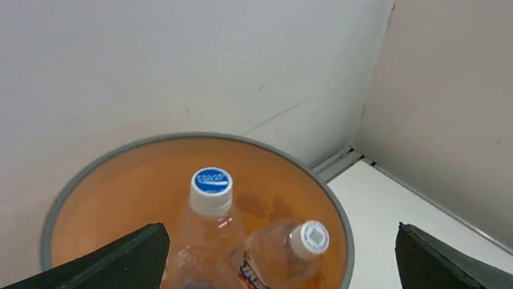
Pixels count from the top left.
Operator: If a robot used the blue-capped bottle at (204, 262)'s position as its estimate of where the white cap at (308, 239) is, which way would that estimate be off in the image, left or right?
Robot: left
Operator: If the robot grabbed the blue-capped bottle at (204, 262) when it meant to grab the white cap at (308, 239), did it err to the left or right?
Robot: left
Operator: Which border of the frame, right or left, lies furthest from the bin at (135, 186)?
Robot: right
